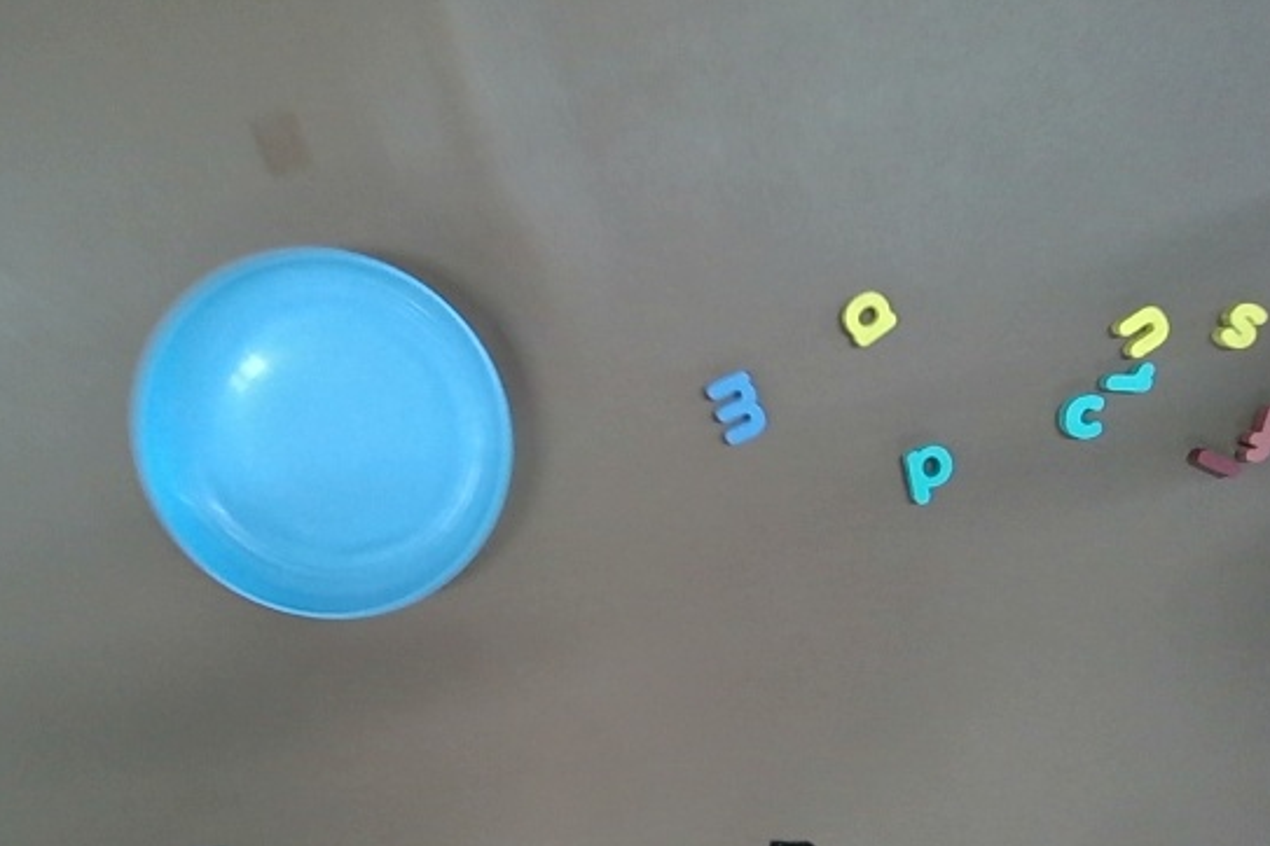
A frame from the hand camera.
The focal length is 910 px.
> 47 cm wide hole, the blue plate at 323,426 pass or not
yep
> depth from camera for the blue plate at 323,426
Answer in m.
0.497
